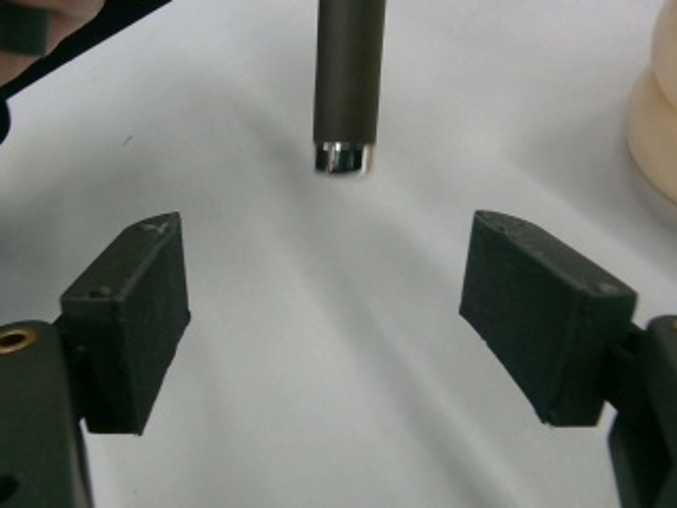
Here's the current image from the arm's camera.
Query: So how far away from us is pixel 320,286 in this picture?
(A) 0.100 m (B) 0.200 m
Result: (B) 0.200 m
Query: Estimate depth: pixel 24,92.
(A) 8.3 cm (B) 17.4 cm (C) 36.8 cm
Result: (C) 36.8 cm
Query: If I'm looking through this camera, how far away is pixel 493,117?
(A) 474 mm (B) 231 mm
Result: (B) 231 mm
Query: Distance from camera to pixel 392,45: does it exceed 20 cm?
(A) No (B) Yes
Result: (B) Yes
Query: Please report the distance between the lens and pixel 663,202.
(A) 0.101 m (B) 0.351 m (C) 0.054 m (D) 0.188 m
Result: (D) 0.188 m
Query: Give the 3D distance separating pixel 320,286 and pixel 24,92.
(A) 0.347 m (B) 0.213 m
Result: (A) 0.347 m
